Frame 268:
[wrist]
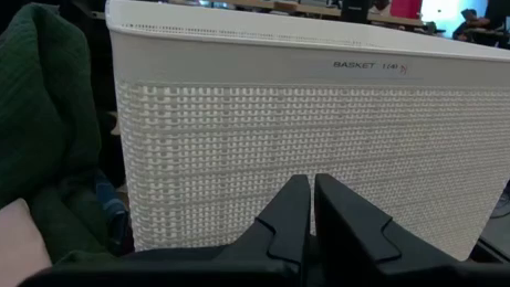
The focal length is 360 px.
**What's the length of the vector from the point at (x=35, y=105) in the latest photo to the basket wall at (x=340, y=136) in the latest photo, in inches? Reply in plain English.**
Approximately 9.0 in.

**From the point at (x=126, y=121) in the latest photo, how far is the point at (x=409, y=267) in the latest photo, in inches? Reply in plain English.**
About 6.0 in.

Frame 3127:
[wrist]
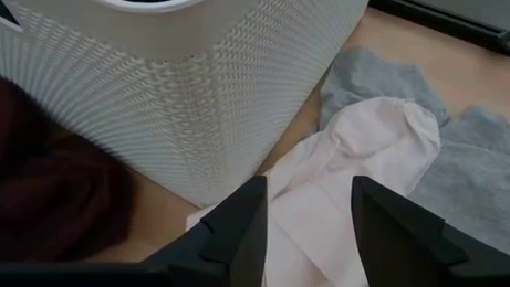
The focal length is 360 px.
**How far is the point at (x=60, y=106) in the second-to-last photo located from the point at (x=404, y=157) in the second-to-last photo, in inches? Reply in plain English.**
Roughly 10.7 in in a straight line.

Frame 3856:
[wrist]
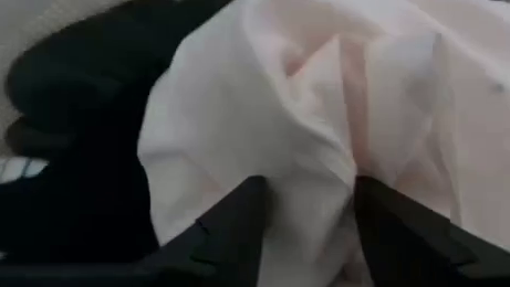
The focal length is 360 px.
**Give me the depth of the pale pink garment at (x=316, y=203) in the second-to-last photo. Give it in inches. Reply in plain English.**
Estimated at 10.7 in.

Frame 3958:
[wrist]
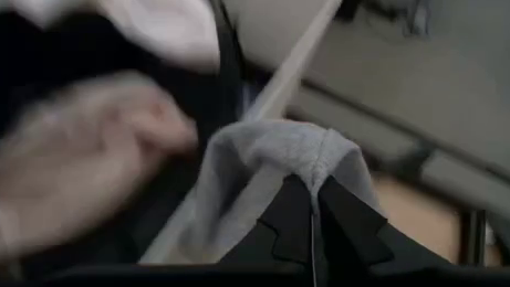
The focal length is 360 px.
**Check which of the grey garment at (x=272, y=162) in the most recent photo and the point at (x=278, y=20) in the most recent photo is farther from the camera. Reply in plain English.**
I'd go with the point at (x=278, y=20) in the most recent photo.

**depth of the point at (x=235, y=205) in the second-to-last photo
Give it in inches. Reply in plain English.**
It's about 3.3 in away.

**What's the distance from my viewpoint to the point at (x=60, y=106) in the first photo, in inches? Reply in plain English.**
Somewhere near 11.8 in.

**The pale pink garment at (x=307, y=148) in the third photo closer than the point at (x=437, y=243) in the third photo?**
No

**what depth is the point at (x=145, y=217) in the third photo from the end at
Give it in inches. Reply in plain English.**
Its depth is about 12.2 in.

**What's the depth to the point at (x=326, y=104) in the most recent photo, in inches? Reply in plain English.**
67.0 in, roughly.

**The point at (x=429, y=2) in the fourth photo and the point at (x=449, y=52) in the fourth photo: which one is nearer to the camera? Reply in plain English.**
The point at (x=449, y=52) in the fourth photo is closer to the camera.

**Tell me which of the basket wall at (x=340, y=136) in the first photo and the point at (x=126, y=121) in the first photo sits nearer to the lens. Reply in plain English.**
The point at (x=126, y=121) in the first photo is closest.

